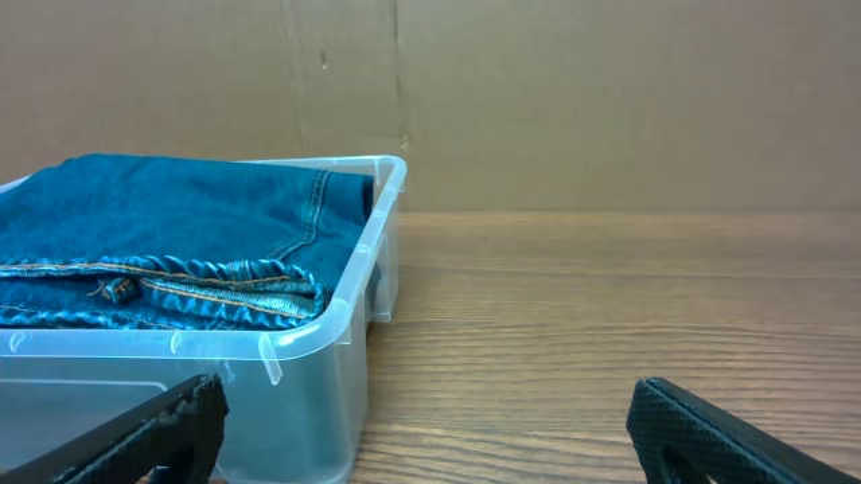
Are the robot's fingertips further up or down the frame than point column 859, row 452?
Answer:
Up
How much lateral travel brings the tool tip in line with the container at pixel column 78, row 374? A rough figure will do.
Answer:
Left by 17 cm
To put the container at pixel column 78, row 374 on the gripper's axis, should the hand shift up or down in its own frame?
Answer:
Down
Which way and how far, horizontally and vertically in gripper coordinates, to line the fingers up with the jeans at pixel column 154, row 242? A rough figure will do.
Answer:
Left by 19 cm, down by 5 cm
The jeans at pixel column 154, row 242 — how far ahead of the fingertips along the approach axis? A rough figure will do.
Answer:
19 cm
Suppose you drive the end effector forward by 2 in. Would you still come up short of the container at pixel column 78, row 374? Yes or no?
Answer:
Yes
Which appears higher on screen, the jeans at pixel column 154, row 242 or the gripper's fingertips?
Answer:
The jeans at pixel column 154, row 242
